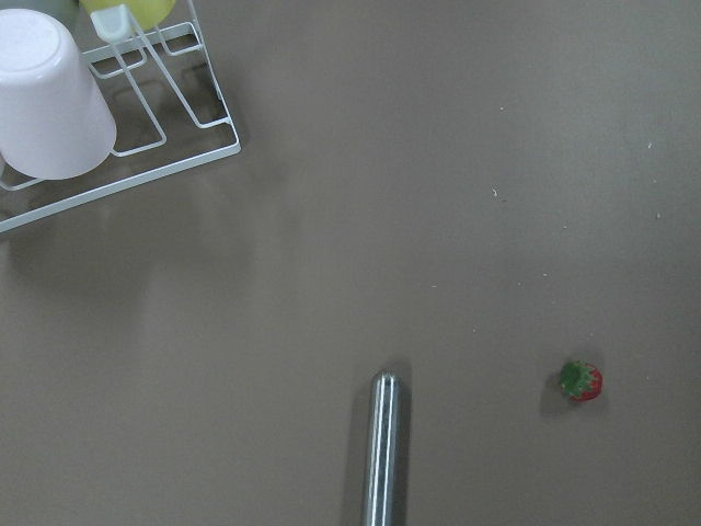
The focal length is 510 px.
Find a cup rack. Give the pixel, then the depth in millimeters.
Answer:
(124,138), 445 millimeters

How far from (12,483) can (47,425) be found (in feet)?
0.15

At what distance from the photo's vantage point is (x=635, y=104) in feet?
1.64

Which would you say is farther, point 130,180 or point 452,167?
point 452,167

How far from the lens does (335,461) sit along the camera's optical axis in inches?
15.44

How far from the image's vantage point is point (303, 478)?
387mm

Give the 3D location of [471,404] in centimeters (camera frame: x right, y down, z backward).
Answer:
(9.7, 11.2, -41.2)

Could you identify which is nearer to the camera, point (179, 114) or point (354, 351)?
point (354, 351)

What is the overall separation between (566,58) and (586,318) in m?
0.26

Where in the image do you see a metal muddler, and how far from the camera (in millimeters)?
[382,449], 385 millimeters

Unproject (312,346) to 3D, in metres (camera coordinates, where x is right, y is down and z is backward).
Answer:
(-0.031, 0.065, -0.413)

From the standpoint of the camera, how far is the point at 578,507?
1.307 feet

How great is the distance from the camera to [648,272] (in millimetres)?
455

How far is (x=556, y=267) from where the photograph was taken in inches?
17.65

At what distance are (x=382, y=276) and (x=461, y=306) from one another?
0.07m

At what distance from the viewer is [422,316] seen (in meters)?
0.43

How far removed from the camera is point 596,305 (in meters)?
0.44

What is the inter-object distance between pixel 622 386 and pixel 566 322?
0.225ft

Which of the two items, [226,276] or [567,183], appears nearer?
[226,276]
